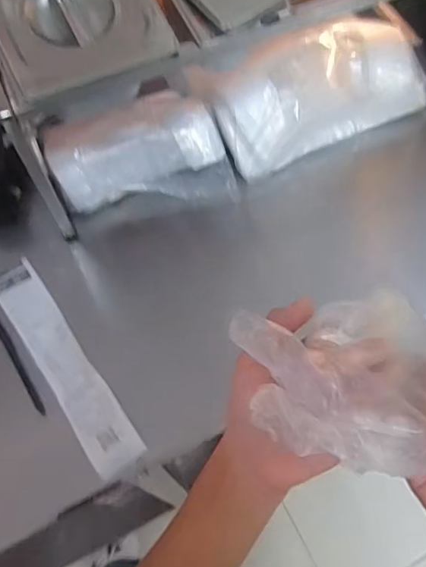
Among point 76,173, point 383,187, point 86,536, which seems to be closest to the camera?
point 76,173

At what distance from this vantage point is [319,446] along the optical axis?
0.833 ft

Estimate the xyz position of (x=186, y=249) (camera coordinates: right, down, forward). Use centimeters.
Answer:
(-4.0, -5.1, 75.1)

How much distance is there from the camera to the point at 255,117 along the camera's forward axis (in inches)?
26.63

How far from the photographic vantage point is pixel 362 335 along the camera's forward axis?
0.263m

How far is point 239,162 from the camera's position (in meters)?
0.688

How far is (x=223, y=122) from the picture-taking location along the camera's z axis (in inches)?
26.63

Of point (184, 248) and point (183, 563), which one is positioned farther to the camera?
point (184, 248)

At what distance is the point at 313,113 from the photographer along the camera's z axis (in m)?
0.676

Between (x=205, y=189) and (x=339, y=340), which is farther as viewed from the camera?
(x=205, y=189)

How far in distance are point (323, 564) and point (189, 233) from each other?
2.919 ft

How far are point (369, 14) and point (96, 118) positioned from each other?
0.457 m

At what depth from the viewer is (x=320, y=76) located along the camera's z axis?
0.659 m

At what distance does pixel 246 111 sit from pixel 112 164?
194 mm

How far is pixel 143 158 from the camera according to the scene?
0.662 meters

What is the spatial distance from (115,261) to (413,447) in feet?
1.730

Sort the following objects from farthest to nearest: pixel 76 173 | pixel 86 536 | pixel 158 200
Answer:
pixel 86 536, pixel 158 200, pixel 76 173

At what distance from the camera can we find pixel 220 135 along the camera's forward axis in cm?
68.2

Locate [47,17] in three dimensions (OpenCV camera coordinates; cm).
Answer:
(-16.4, -26.4, 49.5)

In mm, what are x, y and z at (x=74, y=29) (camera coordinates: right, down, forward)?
(-138, -252, 497)

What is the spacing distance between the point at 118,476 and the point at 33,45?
17.55 inches

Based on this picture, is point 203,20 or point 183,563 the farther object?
point 203,20

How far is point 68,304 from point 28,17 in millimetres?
387
